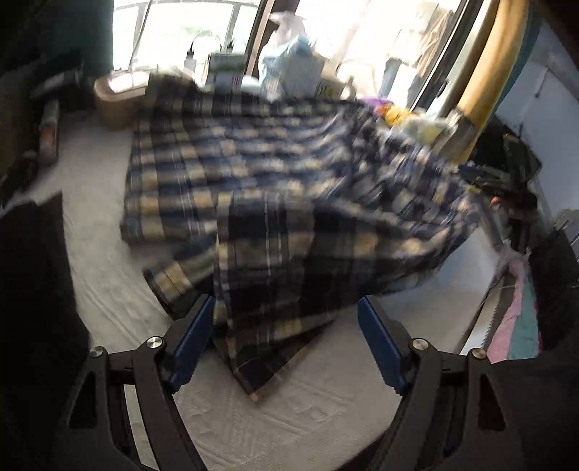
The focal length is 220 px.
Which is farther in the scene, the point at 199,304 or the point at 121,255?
the point at 121,255

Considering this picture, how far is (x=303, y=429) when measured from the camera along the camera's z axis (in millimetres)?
102

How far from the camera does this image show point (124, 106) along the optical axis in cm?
19.9

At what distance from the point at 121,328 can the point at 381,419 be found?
0.194 meters

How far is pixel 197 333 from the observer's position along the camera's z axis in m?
0.082

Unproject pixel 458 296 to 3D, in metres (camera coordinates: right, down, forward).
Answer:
(0.218, 0.071, 0.217)

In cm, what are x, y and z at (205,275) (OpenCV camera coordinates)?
(-4.9, 2.1, 12.7)

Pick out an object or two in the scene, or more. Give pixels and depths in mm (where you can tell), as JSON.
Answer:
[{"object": "wooden tray", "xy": [116, 98]}, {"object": "white table cover", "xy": [109, 275], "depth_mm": 119}]

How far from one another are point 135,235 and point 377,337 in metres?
0.172

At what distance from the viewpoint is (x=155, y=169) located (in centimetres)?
18.5

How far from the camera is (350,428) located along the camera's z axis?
0.109 meters

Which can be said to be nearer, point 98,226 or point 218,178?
point 98,226

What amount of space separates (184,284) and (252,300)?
0.042 meters

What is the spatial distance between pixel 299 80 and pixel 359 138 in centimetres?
19.3

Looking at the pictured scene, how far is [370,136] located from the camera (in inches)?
12.79

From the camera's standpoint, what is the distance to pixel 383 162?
28.0 cm

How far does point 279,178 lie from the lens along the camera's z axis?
0.759 feet

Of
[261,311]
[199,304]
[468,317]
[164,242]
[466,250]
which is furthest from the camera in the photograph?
[466,250]
